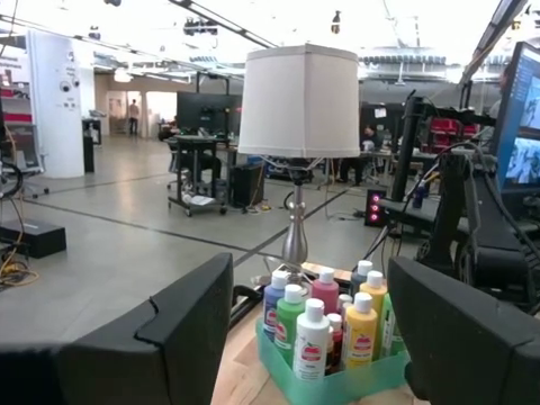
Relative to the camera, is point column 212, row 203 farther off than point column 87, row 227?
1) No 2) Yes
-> 2
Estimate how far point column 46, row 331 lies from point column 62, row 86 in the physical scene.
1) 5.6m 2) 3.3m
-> 2
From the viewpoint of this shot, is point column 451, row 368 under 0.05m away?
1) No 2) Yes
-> 1
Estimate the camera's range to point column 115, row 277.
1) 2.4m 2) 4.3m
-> 1
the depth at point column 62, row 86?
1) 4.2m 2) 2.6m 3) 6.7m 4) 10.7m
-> 1
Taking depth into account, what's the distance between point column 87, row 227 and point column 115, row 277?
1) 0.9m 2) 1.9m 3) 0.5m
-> 1
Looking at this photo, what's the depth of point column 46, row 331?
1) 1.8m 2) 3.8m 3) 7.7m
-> 1
